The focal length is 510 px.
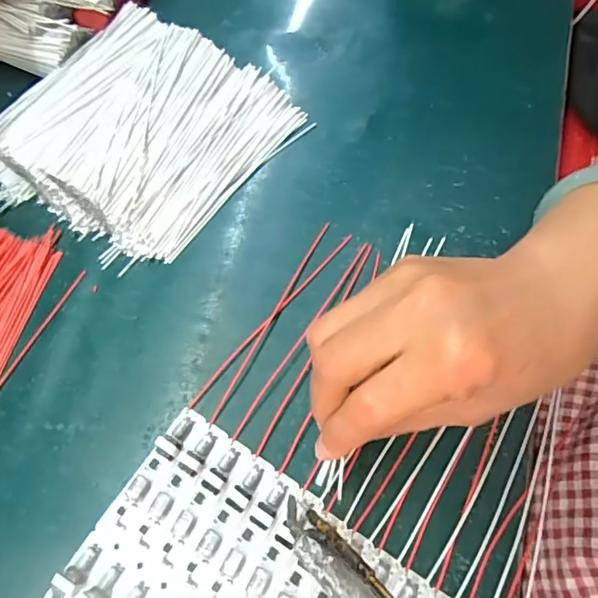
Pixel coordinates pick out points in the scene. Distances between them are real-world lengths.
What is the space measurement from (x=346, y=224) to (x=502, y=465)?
0.531ft

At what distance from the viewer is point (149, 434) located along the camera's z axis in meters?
0.271

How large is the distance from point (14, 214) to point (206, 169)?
131mm

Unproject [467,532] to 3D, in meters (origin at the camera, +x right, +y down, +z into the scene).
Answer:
(0.081, 0.114, 0.255)

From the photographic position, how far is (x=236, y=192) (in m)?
0.330

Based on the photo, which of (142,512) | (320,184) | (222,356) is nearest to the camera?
(142,512)

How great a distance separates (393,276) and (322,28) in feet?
0.839

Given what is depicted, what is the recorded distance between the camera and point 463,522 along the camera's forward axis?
254 mm

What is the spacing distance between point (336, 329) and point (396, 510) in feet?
0.344

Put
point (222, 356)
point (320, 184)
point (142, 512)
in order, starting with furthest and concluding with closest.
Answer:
point (320, 184) → point (222, 356) → point (142, 512)

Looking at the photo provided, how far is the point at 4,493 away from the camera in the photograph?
257 mm

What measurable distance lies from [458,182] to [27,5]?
0.318 m

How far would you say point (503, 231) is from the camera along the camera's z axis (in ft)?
1.054

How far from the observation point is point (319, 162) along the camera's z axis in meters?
0.343

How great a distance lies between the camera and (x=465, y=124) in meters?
0.358

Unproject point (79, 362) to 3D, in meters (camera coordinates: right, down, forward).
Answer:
(-0.126, 0.037, 0.284)

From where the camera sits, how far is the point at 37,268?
304 millimetres

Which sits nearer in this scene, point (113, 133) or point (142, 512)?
point (142, 512)

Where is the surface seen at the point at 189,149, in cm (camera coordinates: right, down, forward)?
(-7.2, -9.7, 33.0)

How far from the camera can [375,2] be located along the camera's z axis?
1.341 ft

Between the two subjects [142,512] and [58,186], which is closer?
[142,512]

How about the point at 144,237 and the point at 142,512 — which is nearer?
the point at 142,512

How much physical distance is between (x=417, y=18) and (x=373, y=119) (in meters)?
0.119
